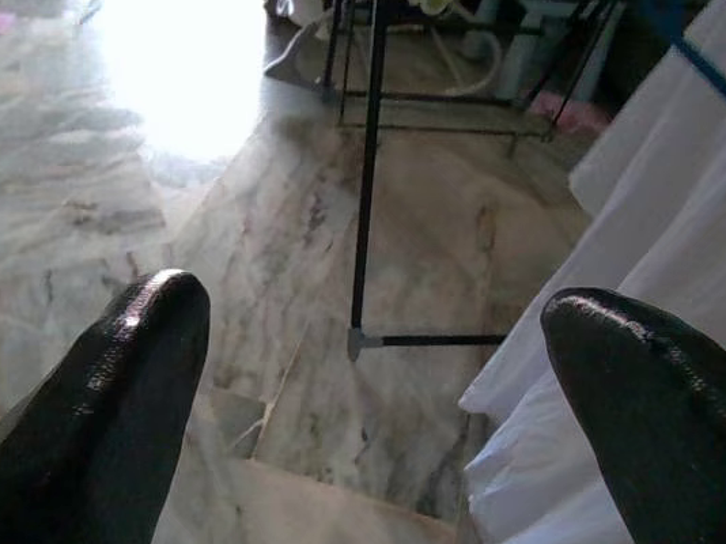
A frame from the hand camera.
Operator: Could you check if pixel [312, 399] is closer to the camera than 38 centimetres? (Y/N)
Robot: N
Operator: What's the camera depth reading for pixel [192, 162]?
Robot: The camera is 120.4 centimetres from pixel [192, 162].
Operator: Now determine: pixel [378, 370] or pixel [79, 176], which is farther from the camera?
Robot: Pixel [79, 176], it's more distant.
Operator: Where along the depth axis is pixel [188, 539], counting from the camera?
Robot: That's 71.6 centimetres.
Operator: Find the real distance, not the image one, between pixel [79, 176] and pixel [312, 399].
Robot: The distance is about 69.2 centimetres.
